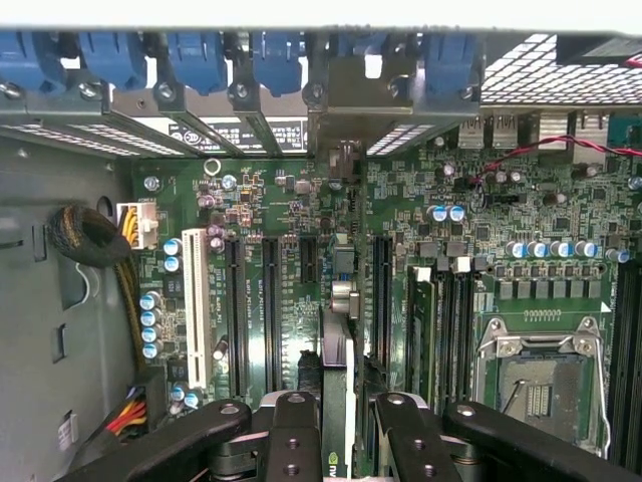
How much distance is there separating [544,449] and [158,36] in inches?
5.09

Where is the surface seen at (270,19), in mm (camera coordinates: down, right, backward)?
(-37, -8, -64)

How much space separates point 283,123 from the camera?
12.8cm

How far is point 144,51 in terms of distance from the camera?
9.9 cm

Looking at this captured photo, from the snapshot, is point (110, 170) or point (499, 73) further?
point (110, 170)

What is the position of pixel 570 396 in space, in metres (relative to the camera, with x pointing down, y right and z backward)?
(0.090, 0.149, -0.233)

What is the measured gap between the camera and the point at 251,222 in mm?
218

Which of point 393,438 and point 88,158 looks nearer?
point 393,438

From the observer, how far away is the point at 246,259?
0.219 m

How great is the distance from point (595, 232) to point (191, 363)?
239 mm

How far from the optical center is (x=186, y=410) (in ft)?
0.738

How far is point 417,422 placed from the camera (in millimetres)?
93

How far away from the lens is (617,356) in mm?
230

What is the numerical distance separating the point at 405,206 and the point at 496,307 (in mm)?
79

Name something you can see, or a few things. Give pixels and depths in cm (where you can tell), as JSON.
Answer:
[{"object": "gpu", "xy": [340, 330]}, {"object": "blue clips", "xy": [277, 56], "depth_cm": 9.3}, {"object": "bracket", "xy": [357, 100], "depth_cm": 10.8}]

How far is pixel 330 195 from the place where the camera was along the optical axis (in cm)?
21.7

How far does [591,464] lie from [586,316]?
185 millimetres
